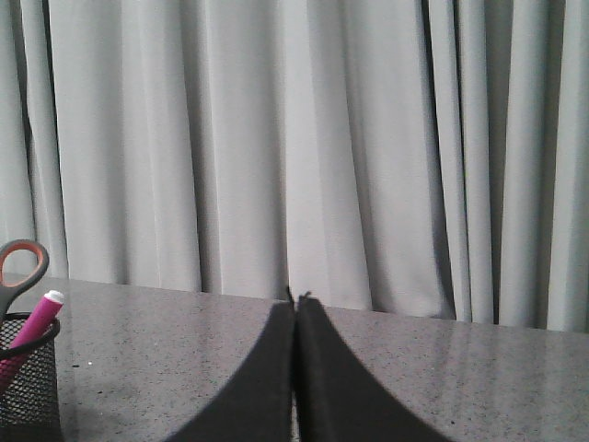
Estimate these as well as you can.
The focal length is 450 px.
| the point at (123, 116)–the point at (28, 335) distance (mm) | 552 |
| the point at (202, 103) camera depth (mm) | 747 |
| the point at (123, 116) depth beyond the point at (553, 261) (mm) | 224 |
| proximity winner the point at (16, 392) vs the point at (85, 152) | point at (16, 392) |
| the point at (202, 103) to the point at (16, 392) dist (mm) | 526 |
| distance between the point at (85, 152) and the point at (288, 358) (mm) | 821 |
| estimated depth of the point at (28, 335) (mm) | 344 |
